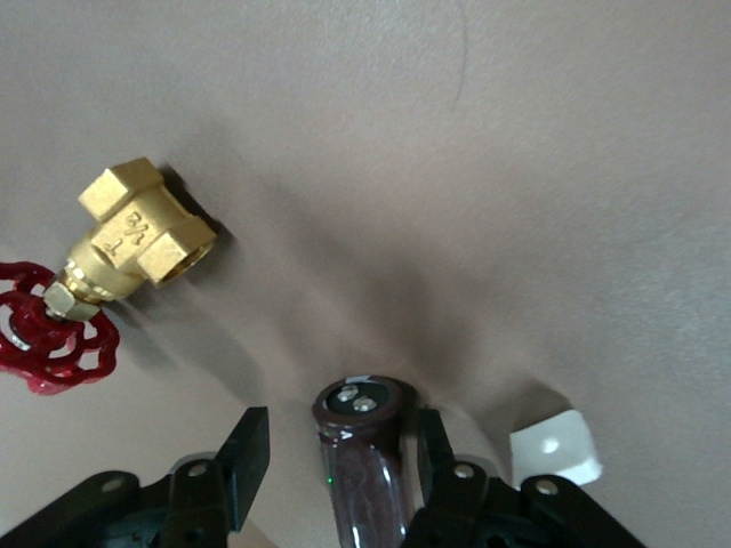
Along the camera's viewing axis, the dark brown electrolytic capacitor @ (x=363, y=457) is 14 cm out.
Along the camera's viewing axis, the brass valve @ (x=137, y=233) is 13 cm out.
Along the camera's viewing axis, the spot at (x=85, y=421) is 19 cm out.
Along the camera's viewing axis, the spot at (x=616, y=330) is 14 cm out.
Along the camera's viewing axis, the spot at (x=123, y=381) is 18 cm out.
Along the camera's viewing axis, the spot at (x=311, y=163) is 14 cm out.
